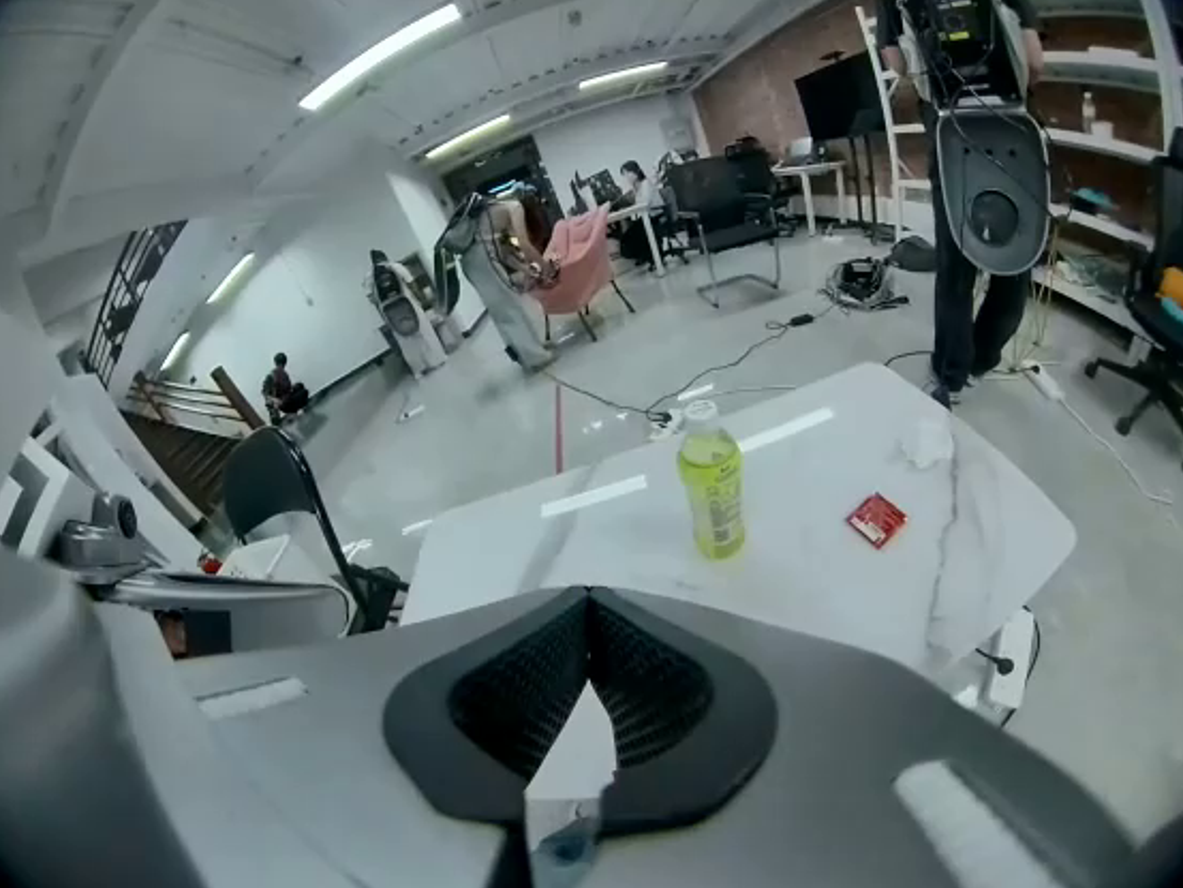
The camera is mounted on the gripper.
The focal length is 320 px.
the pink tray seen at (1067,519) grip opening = not in view
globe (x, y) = not visible
width (the bottle seen at (713,484)) = 2 inches
